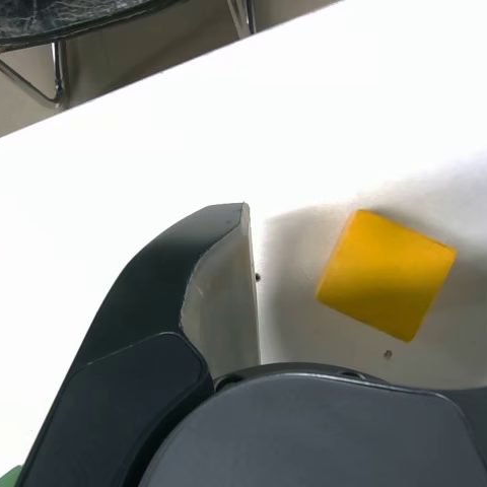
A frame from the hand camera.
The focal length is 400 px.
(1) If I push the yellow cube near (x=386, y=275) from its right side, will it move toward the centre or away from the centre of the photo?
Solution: toward the centre
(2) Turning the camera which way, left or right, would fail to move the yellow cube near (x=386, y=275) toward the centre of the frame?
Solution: left
